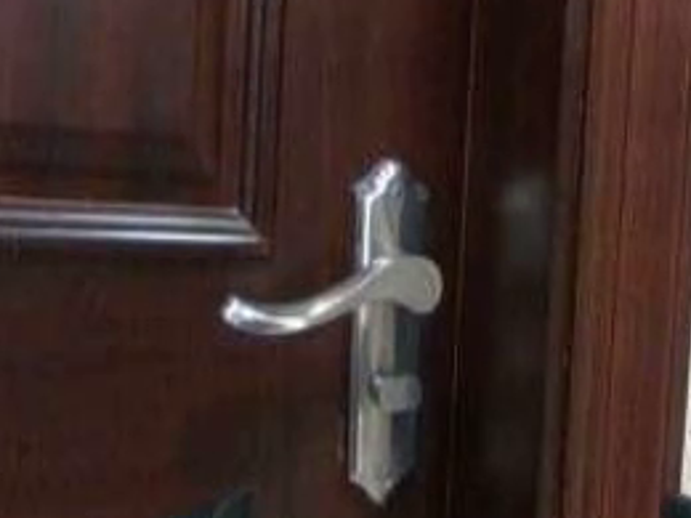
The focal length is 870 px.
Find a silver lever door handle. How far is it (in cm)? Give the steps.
Pixel: (407, 282)
Opposite edges: (221, 313), (439, 281)
Size in the image = √((439 - 221)² + (313 - 281)²) = 220 px
Actual size ≈ 11.7 cm
Depth = focal length × actual size / size in the image = 870 × 11.7 / 220 = 46.3 cm
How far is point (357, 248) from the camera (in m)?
0.493
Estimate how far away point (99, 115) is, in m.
0.438
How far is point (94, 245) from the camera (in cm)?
43.8
